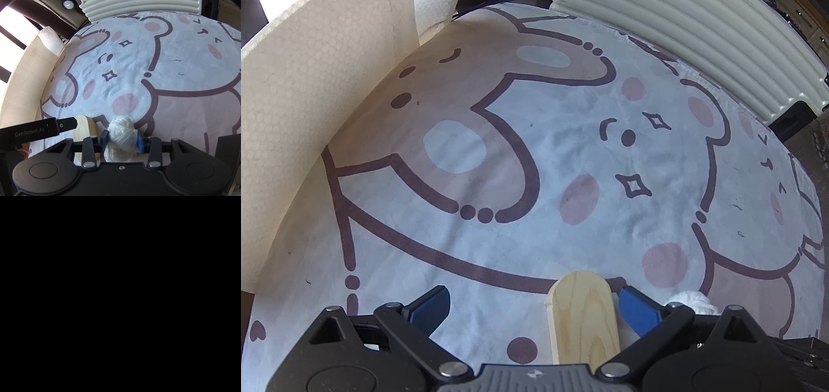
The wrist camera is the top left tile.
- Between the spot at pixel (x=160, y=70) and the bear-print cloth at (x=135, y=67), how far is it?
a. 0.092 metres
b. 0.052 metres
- b
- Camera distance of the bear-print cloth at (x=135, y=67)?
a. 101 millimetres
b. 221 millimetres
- b
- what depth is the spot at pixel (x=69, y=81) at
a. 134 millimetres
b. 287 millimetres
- b
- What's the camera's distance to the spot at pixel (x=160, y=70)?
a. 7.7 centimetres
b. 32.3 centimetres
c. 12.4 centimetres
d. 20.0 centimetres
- d
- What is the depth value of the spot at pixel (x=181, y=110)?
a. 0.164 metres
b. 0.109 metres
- a
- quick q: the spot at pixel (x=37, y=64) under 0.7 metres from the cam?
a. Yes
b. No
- a
